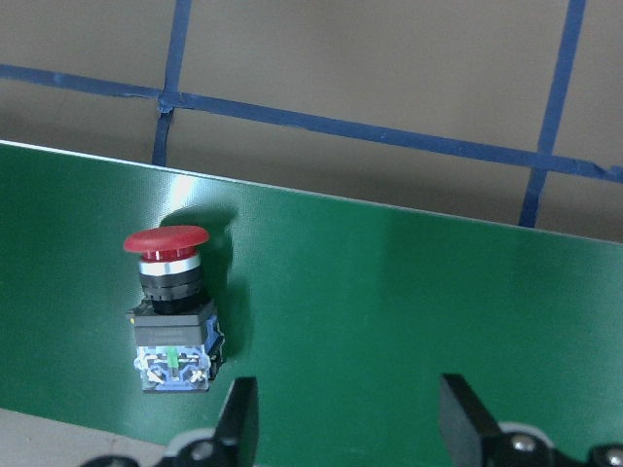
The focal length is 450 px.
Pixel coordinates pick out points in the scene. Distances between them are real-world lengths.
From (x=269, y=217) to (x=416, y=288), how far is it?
0.083 meters

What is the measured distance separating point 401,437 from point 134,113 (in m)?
0.258

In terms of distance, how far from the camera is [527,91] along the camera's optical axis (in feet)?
0.917

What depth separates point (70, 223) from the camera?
0.790 feet

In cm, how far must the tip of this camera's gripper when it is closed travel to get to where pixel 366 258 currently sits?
8.5

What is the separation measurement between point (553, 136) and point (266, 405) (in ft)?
0.770

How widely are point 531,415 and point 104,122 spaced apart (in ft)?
1.025

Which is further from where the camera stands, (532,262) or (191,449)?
(532,262)

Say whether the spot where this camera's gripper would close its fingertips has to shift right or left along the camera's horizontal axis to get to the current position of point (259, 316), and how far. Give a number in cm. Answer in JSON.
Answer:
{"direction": "left", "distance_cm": 4.0}

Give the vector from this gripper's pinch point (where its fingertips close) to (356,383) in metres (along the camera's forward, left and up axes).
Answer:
(0.078, -0.011, -0.021)

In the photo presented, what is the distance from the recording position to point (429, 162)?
289 millimetres

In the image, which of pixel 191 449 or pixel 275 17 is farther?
pixel 275 17

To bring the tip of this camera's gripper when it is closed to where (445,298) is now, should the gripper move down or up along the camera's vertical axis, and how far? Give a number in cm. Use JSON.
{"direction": "up", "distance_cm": 2.5}

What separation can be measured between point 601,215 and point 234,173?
0.774 ft

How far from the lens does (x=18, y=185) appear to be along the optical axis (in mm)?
241

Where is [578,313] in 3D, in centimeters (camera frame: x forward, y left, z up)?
(22.5, -13.2, -4.0)

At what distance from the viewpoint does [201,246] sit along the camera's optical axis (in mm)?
238

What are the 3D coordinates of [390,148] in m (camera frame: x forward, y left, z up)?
(0.290, -0.050, 0.055)

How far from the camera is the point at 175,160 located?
0.995 feet

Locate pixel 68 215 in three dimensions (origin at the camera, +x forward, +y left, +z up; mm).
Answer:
(241, 130, 10)

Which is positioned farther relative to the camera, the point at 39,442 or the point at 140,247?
the point at 39,442

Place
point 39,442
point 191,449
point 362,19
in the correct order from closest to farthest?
1. point 191,449
2. point 362,19
3. point 39,442

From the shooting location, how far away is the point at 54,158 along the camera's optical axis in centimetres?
23.7

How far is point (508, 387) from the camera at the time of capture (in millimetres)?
232

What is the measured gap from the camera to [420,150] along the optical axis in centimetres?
28.9

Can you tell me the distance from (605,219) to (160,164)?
290 millimetres

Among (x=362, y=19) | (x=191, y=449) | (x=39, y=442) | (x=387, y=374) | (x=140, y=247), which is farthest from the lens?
(x=39, y=442)
